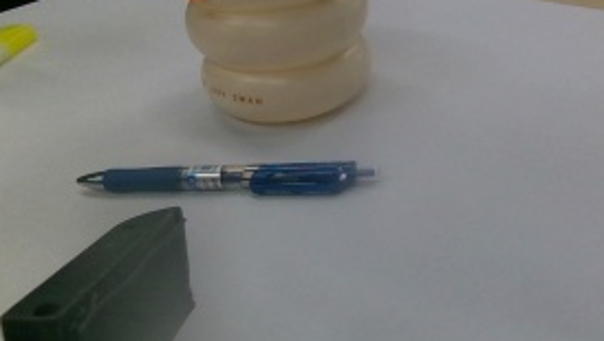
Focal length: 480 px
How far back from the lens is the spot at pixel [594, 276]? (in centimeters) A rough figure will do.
16
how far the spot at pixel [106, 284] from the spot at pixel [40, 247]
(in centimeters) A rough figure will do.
18
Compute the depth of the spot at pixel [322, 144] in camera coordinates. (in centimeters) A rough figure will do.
26
